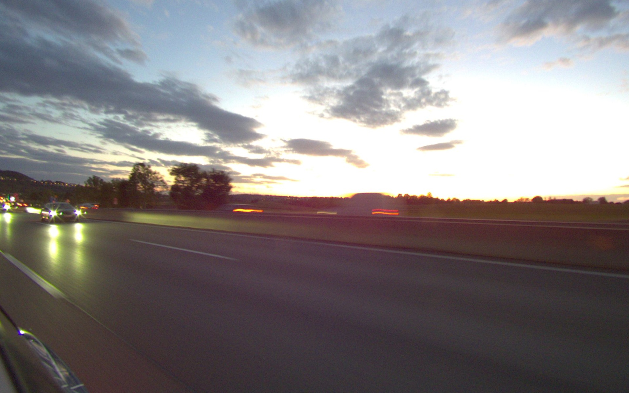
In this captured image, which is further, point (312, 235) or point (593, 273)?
point (312, 235)

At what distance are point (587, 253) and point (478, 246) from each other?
2.15m

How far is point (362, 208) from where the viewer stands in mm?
25266

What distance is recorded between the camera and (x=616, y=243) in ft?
22.4

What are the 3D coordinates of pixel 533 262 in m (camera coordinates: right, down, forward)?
(5.08, 1.48, 7.41)

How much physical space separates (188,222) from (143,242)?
635cm

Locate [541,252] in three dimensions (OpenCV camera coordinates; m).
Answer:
(5.39, 1.29, 7.60)

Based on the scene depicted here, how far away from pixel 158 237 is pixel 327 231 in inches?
288

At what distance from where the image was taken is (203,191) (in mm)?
57721

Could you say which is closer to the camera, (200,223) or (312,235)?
(312,235)

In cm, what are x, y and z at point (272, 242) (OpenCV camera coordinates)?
(-131, 161, 1143)

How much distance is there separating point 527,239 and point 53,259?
39.1 feet

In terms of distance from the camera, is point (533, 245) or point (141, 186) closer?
point (533, 245)

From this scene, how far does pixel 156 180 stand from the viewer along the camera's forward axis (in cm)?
7221

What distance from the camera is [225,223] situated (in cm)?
1596

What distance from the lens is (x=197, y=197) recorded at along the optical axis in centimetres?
6007

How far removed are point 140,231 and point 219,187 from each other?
40.2m

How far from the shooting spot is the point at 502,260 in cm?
766

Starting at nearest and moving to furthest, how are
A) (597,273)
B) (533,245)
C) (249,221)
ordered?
(597,273), (533,245), (249,221)

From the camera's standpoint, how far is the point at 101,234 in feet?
50.0

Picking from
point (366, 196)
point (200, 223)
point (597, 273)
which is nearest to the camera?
point (597, 273)

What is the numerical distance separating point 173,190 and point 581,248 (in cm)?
6631

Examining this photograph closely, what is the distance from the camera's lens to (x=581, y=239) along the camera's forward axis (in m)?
7.20
